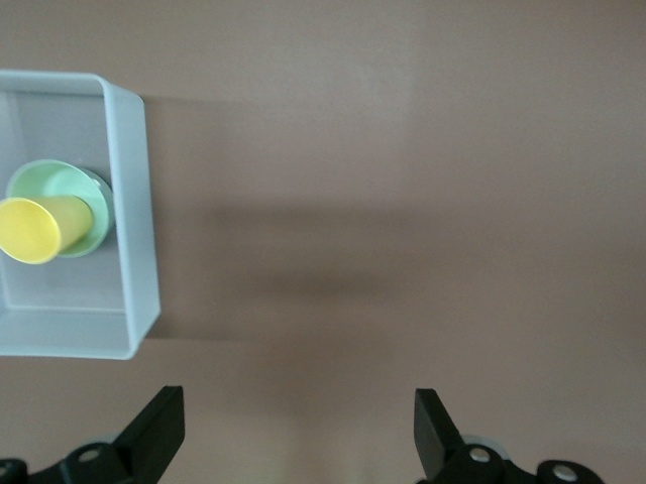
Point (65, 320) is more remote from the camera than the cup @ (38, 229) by 11.5 centimetres.
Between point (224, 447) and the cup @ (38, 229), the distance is 43.7 centimetres.
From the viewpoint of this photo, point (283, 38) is 46.9 centimetres away.
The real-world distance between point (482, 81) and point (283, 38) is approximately 25.1 centimetres.
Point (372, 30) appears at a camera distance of 46.7 centimetres.
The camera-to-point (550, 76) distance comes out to 48.1 centimetres.
